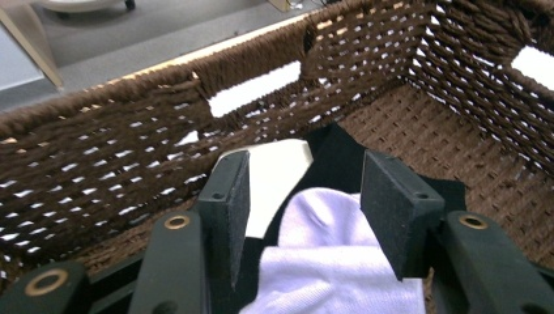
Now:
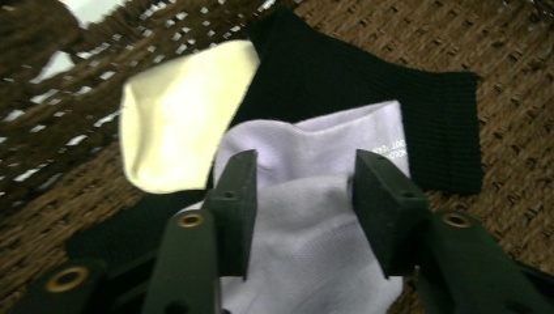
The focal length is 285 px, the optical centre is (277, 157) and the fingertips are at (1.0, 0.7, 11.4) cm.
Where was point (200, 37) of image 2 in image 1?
[270, 134]
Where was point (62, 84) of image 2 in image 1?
[188, 149]
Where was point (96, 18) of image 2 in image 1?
[221, 115]
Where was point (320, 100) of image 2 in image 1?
[356, 183]
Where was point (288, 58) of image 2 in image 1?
[335, 153]
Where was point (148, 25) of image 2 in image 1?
[247, 122]
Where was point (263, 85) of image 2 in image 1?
[317, 169]
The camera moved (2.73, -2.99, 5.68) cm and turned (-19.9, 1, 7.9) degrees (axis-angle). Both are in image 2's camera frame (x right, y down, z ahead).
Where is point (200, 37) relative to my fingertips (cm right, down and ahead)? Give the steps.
Same point in image 1: (270, 134)
Lens distortion: small
Corrected for the turn = (270, 134) rotated by (19.9, -1, -7.9) degrees = (253, 29)
Disparity in x = 253 - 200 = 53 px
Pixels from centre = 253 - 277 = -24 px
Depth = (focal length * move right - pixels from centre * move ahead) / disparity = (285 * 2.73 - (-24) * 5.68) / 53 = (778.05 - (-136.32)) / 53 = 914.37 / 53 = 17.3 cm
Right of the camera = (x - centre x) * depth / focal length = (200 - 277) * 17.3 / 285 = -4.7 cm
Down from the camera = (y - centre y) * depth / focal length = (37 - 157) * 17.3 / 285 = -7.3 cm
From the fingertips = (right, down, depth) - fingertips = (-4.7, -7.3, 17.3) - (1.0, 0.7, 11.4) = (-5.7, -8.0, 5.9) cm
Between the fingers? no
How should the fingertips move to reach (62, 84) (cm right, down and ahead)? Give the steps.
Same point in image 1: (188, 149)
Lens distortion: small
Corrected for the turn = (188, 149) rotated by (19.9, -1, -7.9) degrees = (169, 59)
Disparity in x = 169 - 62 = 107 px
Pixels from centre = 169 - 277 = -108 px
Depth = (focal length * move right - pixels from centre * move ahead) / disparity = (285 * 2.73 - (-108) * 5.68) / 107 = (778.05 - (-613.44)) / 107 = 1391.49 / 107 = 13.0 cm
Right of the camera: about -10.0 cm
Down from the camera: about -3.4 cm
From the fingertips = (right, down, depth) - fingertips = (-10.0, -3.4, 13.0) - (1.0, 0.7, 11.4) = (-11.0, -4.1, 1.6) cm
Between the fingers? no
